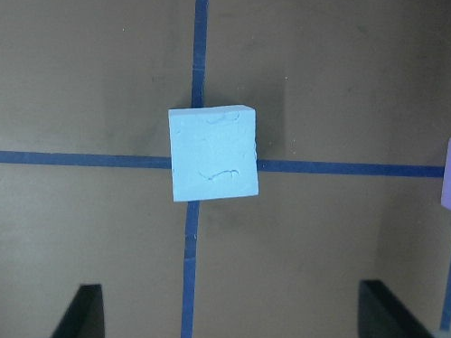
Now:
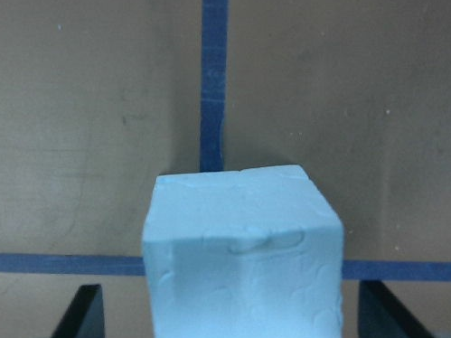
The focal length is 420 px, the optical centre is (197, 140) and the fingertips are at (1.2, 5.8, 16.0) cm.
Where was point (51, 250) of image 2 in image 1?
[108, 152]
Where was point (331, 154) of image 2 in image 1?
[258, 100]
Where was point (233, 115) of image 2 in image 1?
[209, 77]
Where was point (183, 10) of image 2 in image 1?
[185, 23]
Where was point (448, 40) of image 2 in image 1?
[313, 43]
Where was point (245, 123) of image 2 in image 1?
[215, 82]
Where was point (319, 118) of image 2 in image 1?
[252, 80]
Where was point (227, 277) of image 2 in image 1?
[206, 134]
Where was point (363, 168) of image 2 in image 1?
[275, 108]
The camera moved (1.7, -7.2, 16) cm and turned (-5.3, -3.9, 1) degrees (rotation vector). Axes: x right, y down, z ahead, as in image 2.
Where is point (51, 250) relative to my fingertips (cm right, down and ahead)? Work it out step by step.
In image 1: (108, 152)
Lens distortion: small
Corrected for the turn = (108, 152) rotated by (5.3, 3.9, -1) degrees = (137, 114)
Shift in y = 114 − 250 = -136 px
Pixels from centre = 114 − 140 = -26 px
Depth = (focal length × move down − pixels from centre × move ahead) ÷ shift = (420 × (-7.2) − (-26) × 16) ÷ (-136) = (-3024 − (-416)) ÷ (-136) = -2608 ÷ (-136) = 19.2 cm
Right of the camera = (x − centre x) × depth ÷ focal length = (51 − 197) × 19.2 ÷ 420 = -6.7 cm
Down from the camera = (y − centre y) × depth ÷ focal length = (250 − 140) × 19.2 ÷ 420 = 5.0 cm
From the fingertips = (right, down, depth) − fingertips = (-6.7, 5.0, 19.2) − (1.2, 5.8, 16.0) = (-7.9, -0.8, 3.2) cm
Would the fingertips close on that exact spot? no
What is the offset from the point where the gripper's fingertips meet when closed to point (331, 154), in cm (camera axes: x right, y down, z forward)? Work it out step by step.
In image 1: (258, 100)
Lens distortion: small
Corrected for the turn = (258, 100) rotated by (5.3, 3.9, -1) degrees = (288, 58)
Shift in y = 58 − 154 = -96 px
Pixels from centre = 58 − 140 = -82 px
Depth = (focal length × move down − pixels from centre × move ahead) ÷ shift = (420 × (-7.2) − (-82) × 16) ÷ (-96) = (-3024 − (-1312)) ÷ (-96) = -1712 ÷ (-96) = 17.8 cm
Right of the camera = (x − centre x) × depth ÷ focal length = (331 − 197) × 17.8 ÷ 420 = 5.7 cm
Down from the camera = (y − centre y) × depth ÷ focal length = (154 − 140) × 17.8 ÷ 420 = 0.6 cm
From the fingertips = (right, down, depth) − fingertips = (5.7, 0.6, 17.8) − (1.2, 5.8, 16.0) = (4.5, -5.2, 1.8) cm
Would the fingertips close on that exact spot? no
